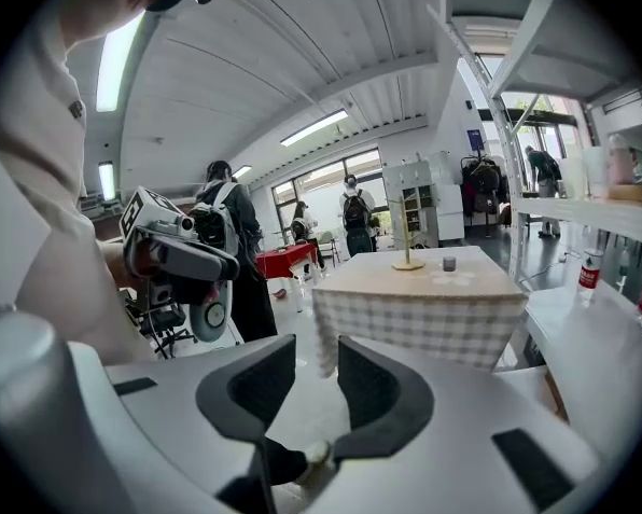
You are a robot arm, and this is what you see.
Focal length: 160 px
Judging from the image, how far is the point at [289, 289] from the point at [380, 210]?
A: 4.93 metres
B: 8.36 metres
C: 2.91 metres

C: 2.91 metres

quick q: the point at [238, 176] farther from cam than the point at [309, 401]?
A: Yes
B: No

A: Yes

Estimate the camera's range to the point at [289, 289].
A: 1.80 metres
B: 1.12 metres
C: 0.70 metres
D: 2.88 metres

D: 2.88 metres

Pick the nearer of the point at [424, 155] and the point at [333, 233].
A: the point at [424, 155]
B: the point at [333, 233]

A: the point at [424, 155]

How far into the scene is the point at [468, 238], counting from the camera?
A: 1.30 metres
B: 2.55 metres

B: 2.55 metres

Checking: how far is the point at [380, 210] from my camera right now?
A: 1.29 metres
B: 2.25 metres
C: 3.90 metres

C: 3.90 metres

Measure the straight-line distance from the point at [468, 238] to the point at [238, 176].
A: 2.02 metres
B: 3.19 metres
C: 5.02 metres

C: 5.02 metres

